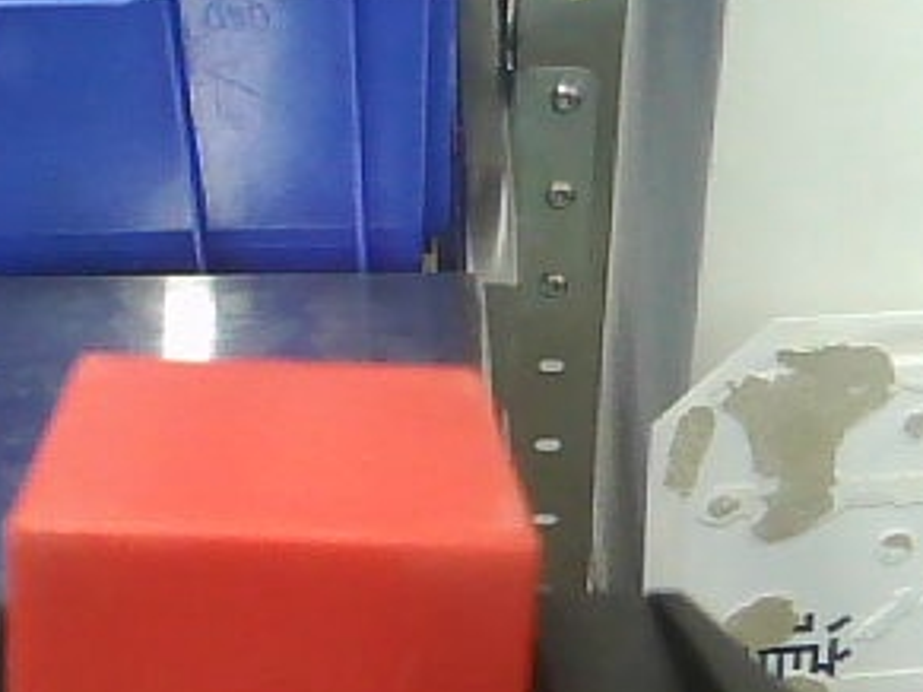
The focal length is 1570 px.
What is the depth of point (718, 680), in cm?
9.7
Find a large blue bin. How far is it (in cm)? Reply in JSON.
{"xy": [179, 61], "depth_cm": 55.6}
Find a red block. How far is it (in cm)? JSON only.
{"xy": [277, 563], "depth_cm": 9.5}
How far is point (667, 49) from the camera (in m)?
0.85
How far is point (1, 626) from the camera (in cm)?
10.6
